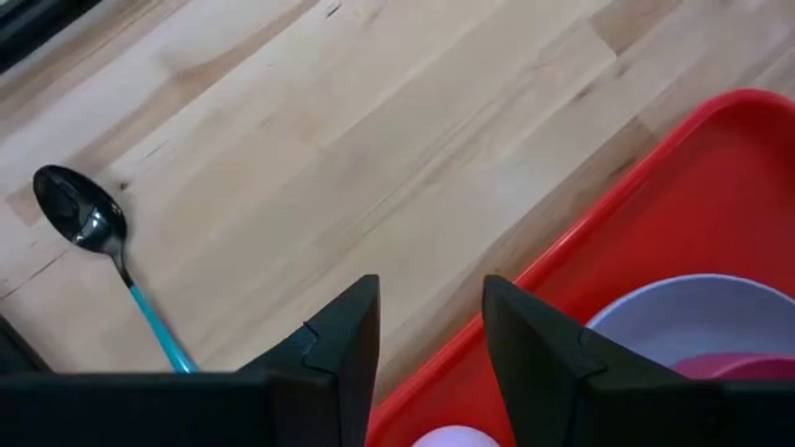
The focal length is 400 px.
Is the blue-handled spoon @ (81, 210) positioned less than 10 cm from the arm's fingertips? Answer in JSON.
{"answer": false}
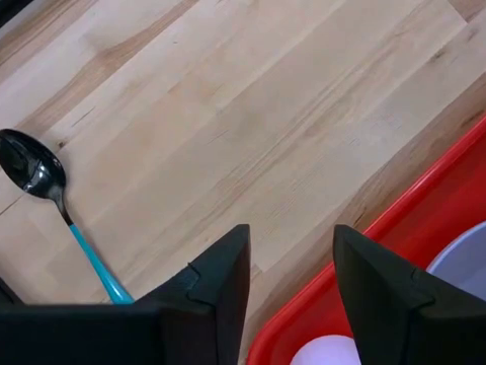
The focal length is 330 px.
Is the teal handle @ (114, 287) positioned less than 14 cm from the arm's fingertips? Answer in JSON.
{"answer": false}
